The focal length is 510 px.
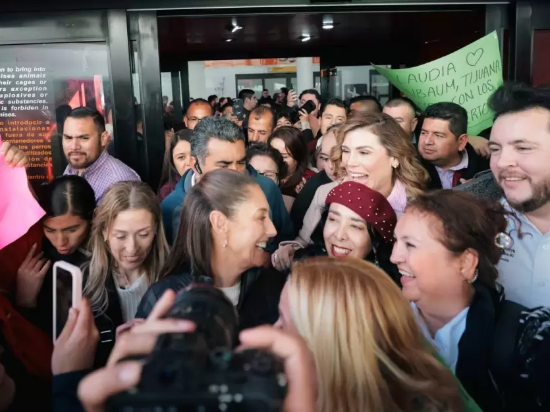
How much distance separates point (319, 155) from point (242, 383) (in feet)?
8.69

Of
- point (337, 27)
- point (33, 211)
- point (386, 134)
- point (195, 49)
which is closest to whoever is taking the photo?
point (33, 211)

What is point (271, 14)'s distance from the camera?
10.3 feet

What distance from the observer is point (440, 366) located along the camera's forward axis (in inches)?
38.7

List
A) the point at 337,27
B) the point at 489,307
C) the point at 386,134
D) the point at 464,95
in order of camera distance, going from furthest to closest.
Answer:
the point at 337,27 > the point at 464,95 > the point at 386,134 > the point at 489,307

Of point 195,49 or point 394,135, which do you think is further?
point 195,49

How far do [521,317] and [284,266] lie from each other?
0.95 meters

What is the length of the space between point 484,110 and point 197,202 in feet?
6.90

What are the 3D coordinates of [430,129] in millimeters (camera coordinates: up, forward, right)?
(425, 2831, 860)

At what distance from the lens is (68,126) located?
8.62 ft

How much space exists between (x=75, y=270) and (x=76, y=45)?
2.49 metres

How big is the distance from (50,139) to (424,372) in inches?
106

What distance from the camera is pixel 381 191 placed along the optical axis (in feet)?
7.08

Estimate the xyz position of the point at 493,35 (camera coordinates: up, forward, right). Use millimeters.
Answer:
(973, 2919, 1240)

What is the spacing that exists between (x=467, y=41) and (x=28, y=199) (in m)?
5.64

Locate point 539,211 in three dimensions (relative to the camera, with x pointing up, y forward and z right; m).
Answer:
(-0.02, 1.69, 0.87)

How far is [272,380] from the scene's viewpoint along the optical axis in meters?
0.40

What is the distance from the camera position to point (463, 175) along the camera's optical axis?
9.40 feet

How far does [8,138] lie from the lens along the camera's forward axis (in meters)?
2.94

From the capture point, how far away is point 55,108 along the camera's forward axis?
9.70ft

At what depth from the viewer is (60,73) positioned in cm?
293

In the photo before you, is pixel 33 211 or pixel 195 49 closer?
pixel 33 211

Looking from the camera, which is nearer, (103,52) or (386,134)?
(386,134)
